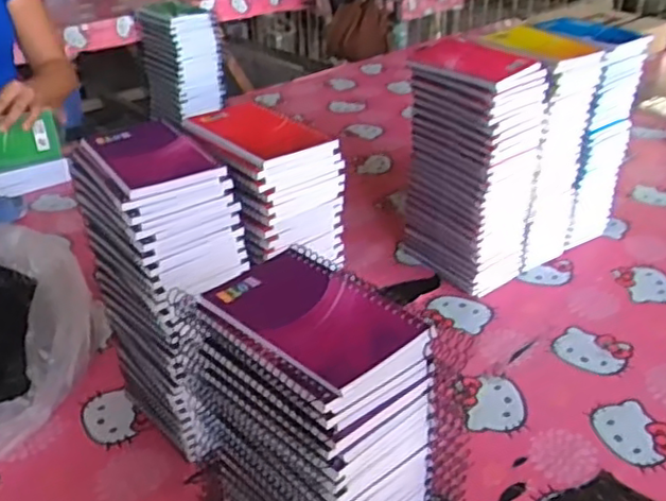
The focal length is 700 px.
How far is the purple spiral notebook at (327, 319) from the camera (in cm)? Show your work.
Edges: (201, 301), (427, 341)
True size ≈ 14.3 cm
Size in pixels = √((427 − 201)² + (341 − 301)²) = 230 px
Distance = focal length × true size / size in pixels = 700 × 14.3 / 230 = 43.5 cm
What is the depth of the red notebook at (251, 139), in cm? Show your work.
Edges: (182, 124), (337, 147)
True size ≈ 14.0 cm
Size in pixels = √((337 − 182)² + (147 − 124)²) = 157 px
Distance = focal length × true size / size in pixels = 700 × 14.0 / 157 = 62.4 cm
